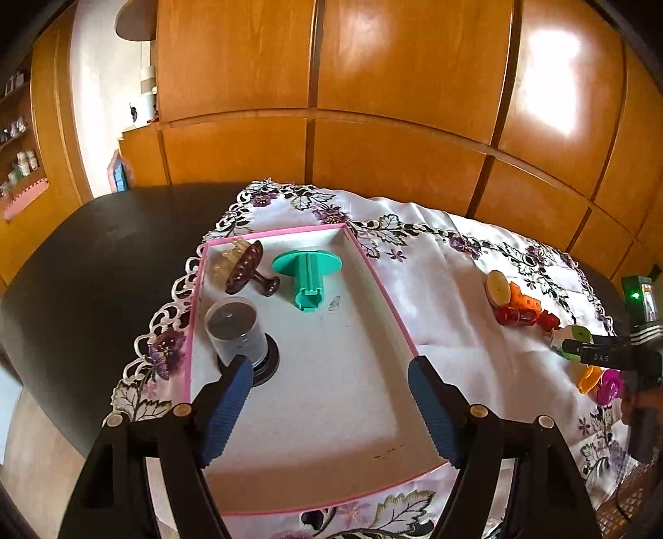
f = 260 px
Pixel (375, 374) is how far from the camera? Roughly is fine.
9 inches.
Pixel (444, 357) is how far from the camera? Roughly is fine.
9 inches.
Pixel (343, 262) is how far from the camera? Roughly is fine.
13 inches.
